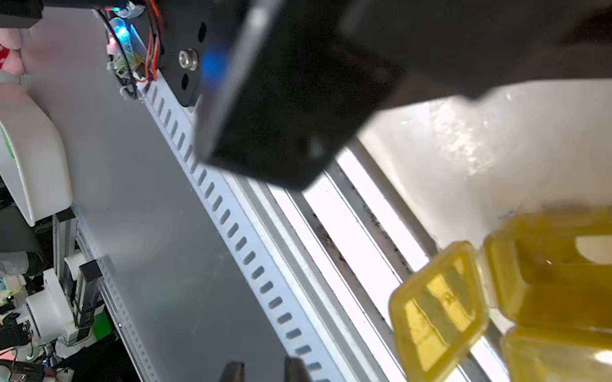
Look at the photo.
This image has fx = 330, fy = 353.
How far off is the spot at 254,216 from whoever took this picture? Tell me briefly.
Answer: That's 20.9 cm.
Need to know the nearer one: the spot at 596,185 or the spot at 53,158. Tell me briefly.
Answer: the spot at 596,185
The spot at 417,168 or the spot at 222,321, farther from camera? Tell me briefly.
Answer: I'd go with the spot at 222,321.
The spot at 102,350 is how far from the spot at 417,168? Tell me briefly.
Answer: I get 96.2 cm.
